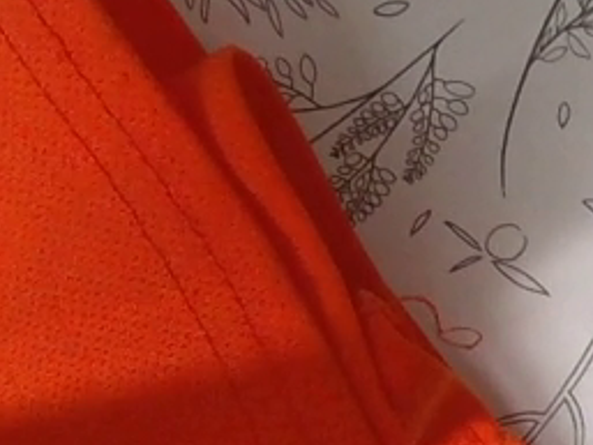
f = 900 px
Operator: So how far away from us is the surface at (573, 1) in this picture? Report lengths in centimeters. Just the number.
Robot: 14.4
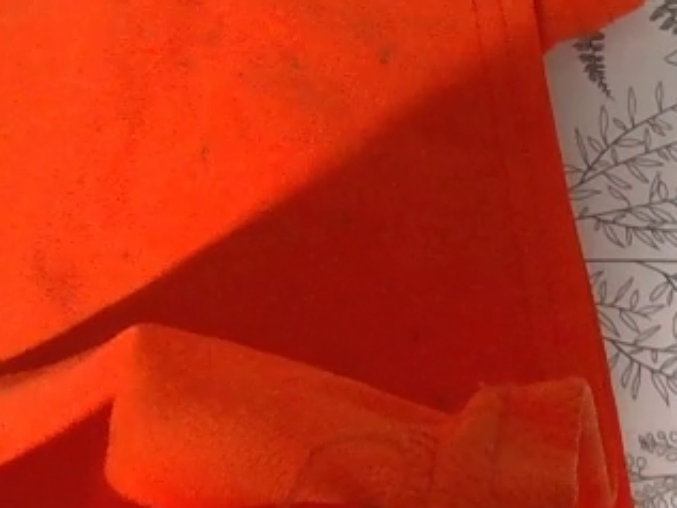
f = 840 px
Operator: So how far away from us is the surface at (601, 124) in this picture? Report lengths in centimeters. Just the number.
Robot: 19.3
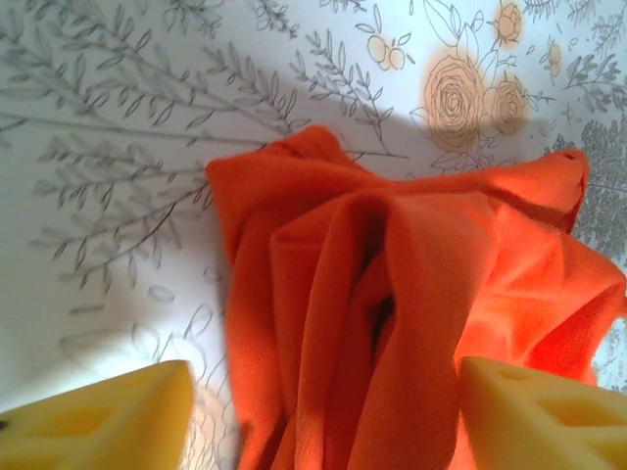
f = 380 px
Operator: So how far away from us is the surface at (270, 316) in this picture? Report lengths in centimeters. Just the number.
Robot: 11.3
